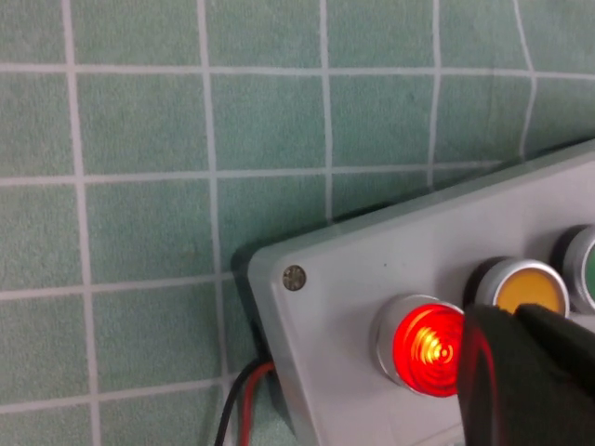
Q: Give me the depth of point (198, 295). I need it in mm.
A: 211 millimetres.
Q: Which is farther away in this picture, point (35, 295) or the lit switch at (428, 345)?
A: Point (35, 295).
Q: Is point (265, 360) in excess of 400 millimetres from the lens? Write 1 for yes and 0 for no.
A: 0
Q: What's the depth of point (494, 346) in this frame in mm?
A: 97 millimetres.
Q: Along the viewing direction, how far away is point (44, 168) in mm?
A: 198 millimetres.
